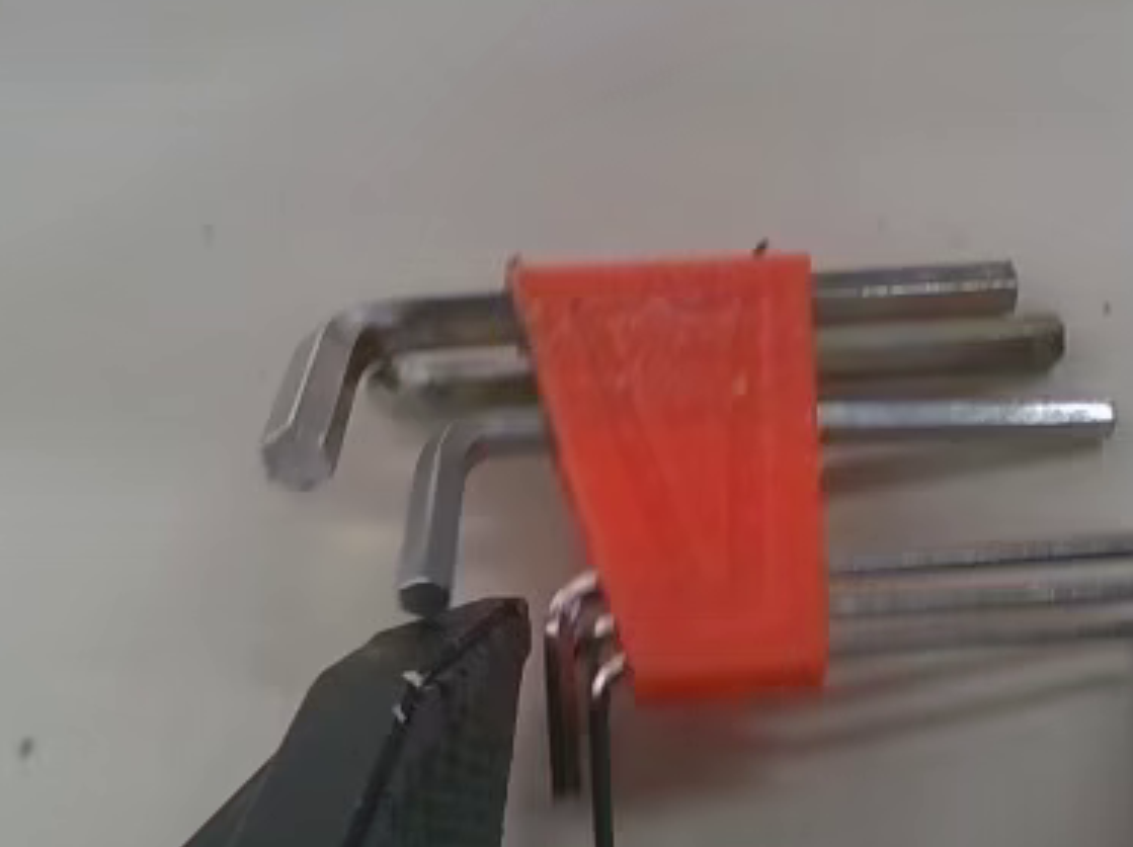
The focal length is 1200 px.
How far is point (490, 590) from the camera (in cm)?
10.9
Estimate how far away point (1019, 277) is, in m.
0.120
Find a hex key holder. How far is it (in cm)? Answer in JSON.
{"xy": [302, 435], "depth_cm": 10.2}
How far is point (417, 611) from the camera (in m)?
0.102
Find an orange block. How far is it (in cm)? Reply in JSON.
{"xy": [675, 365], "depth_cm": 10.0}
